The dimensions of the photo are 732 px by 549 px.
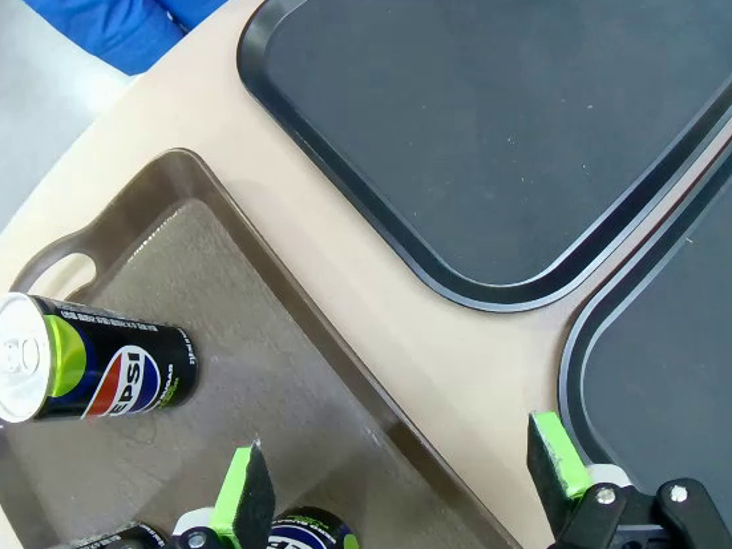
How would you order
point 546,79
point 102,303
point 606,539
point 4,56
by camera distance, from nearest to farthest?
point 606,539, point 546,79, point 102,303, point 4,56

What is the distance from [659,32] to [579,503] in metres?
0.294

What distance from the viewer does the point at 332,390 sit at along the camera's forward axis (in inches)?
9.58

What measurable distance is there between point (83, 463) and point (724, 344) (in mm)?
398

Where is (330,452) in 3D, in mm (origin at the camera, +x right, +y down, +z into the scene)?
(-19, 92, 238)

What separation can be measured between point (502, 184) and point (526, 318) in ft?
0.234

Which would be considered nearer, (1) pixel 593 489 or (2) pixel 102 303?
(1) pixel 593 489

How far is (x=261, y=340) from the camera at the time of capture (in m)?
0.254

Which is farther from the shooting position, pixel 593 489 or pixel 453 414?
pixel 453 414

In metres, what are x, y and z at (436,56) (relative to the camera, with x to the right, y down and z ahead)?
(0.041, -0.129, 0.263)

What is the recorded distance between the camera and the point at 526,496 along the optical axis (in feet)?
0.719

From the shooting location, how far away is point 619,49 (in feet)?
0.802

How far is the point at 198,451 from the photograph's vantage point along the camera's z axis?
25.1 cm

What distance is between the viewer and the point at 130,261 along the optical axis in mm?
277

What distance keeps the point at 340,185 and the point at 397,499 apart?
169 millimetres

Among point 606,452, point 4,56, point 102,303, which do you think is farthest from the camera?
point 4,56

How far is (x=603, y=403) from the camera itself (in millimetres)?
219

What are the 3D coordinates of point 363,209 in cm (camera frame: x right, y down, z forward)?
(-0.1, -3.5, 25.4)

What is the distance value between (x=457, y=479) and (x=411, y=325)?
3.21 inches

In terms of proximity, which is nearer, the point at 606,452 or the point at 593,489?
the point at 593,489

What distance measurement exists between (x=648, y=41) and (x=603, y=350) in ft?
0.640

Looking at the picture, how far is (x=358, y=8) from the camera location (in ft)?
0.910

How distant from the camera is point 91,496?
0.852ft
